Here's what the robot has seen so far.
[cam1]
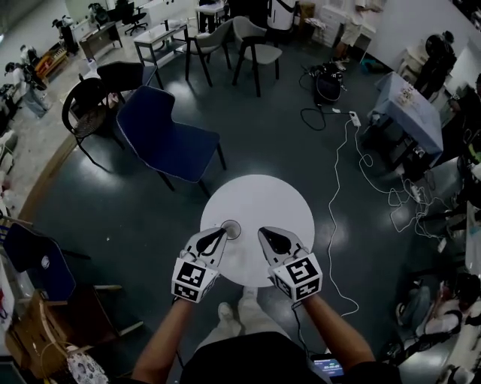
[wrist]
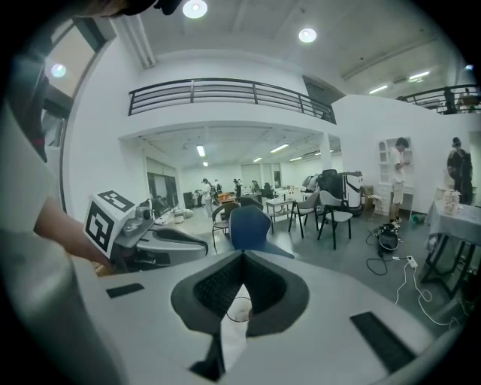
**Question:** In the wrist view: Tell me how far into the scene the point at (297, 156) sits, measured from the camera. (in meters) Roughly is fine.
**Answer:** 6.8 metres

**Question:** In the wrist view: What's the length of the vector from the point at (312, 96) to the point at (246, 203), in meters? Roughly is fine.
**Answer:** 7.3 metres

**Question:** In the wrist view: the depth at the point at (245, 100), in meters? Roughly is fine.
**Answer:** 2.8 metres

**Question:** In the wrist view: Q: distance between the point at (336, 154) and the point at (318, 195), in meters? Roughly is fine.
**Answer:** 7.1 metres

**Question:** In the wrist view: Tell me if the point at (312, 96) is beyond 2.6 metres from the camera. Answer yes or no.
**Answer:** Yes

